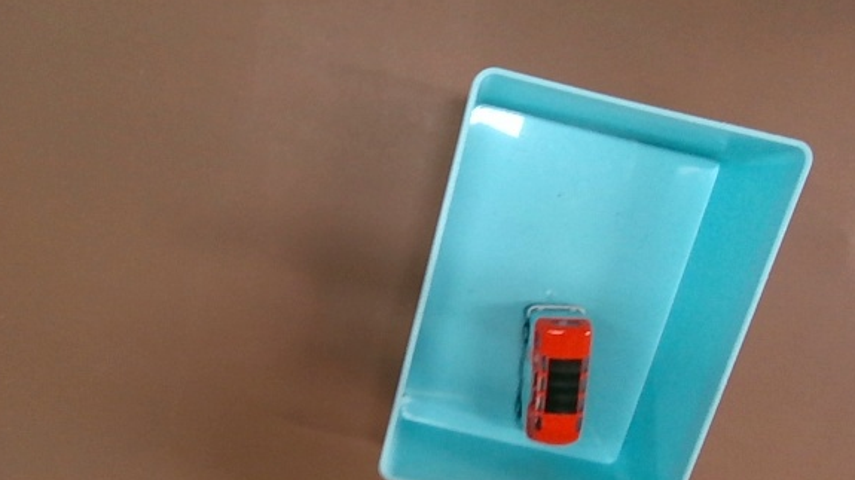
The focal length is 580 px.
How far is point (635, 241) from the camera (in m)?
0.51
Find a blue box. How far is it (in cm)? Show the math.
Pixel: (644, 214)
Edges: (428, 270), (740, 346)
Span in pixels = √((740 - 428)² + (346 - 270)²) = 321 px
Physical span ≈ 25.5 cm
Distance from the camera = focal length × physical span / span in pixels = 580 × 25.5 / 321 = 46.1 cm
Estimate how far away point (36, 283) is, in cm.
54.0
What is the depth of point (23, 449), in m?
0.58
